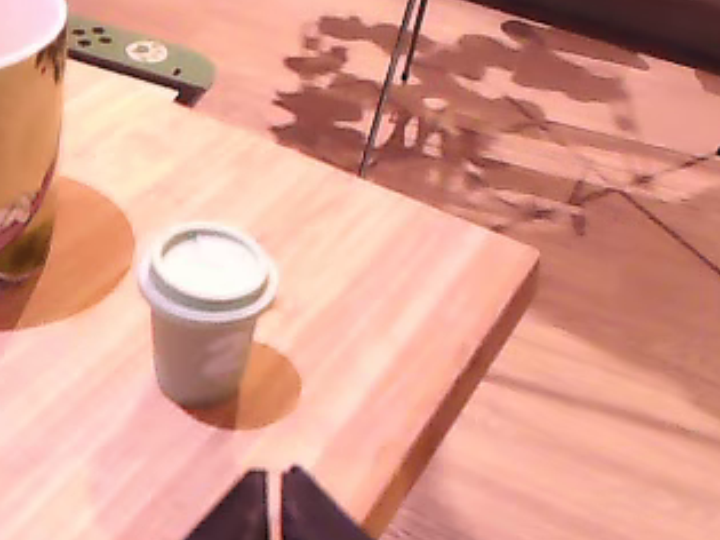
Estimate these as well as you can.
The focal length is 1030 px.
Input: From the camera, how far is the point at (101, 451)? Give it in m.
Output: Roughly 0.26 metres.
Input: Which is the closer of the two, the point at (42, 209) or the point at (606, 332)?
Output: The point at (42, 209).
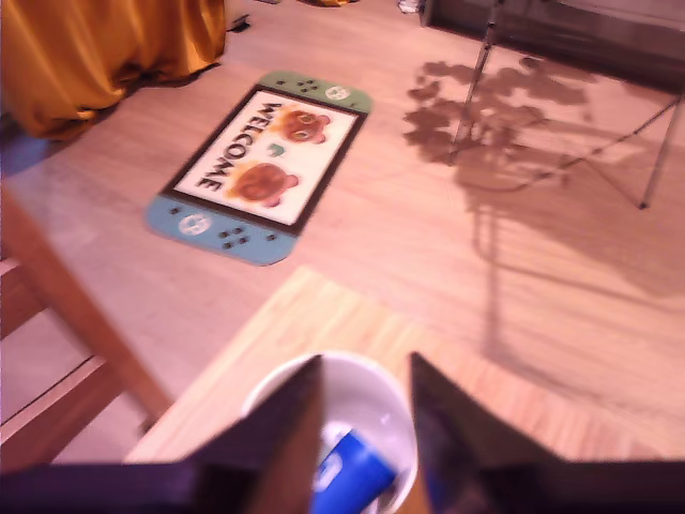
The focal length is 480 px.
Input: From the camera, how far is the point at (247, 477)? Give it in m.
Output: Roughly 0.07 metres.
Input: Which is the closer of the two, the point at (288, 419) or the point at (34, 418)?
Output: The point at (288, 419).
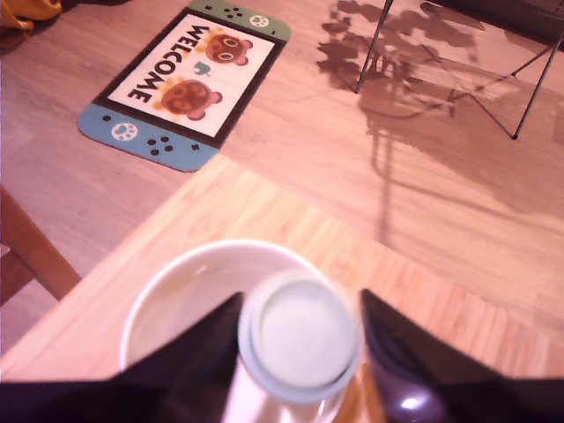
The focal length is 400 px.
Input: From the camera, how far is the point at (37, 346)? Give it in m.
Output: Roughly 0.20 metres.
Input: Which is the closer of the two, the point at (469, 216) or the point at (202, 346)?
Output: The point at (202, 346).
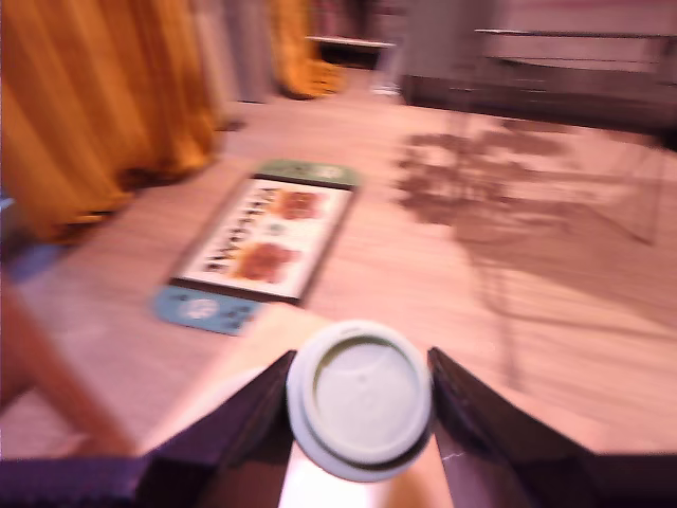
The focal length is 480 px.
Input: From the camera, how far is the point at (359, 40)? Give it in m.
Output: Roughly 2.51 metres.
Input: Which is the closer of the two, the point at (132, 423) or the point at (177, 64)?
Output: The point at (132, 423).
